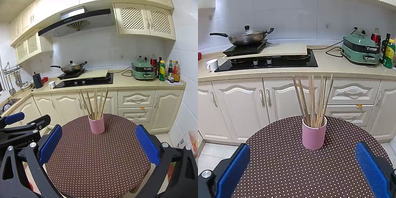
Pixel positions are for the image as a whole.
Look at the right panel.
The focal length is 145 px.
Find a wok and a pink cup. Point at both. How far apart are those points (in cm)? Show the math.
Wok: at (248, 38), depth ≈ 89.1 cm
Pink cup: at (314, 134), depth ≈ 44.5 cm
Offset across the image ≈ 69.9 cm
Depth offset = 89.1 − 44.5 = 44.6 cm
Total distance = √(offset across the image² + depth offset²) = √(69.9² + 44.6²) = 82.9 cm
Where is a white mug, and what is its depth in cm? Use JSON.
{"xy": [213, 65], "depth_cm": 87.9}
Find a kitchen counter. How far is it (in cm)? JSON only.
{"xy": [325, 65], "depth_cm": 94.1}
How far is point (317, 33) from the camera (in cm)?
121.5
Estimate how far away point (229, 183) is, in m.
0.076
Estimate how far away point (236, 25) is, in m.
1.120
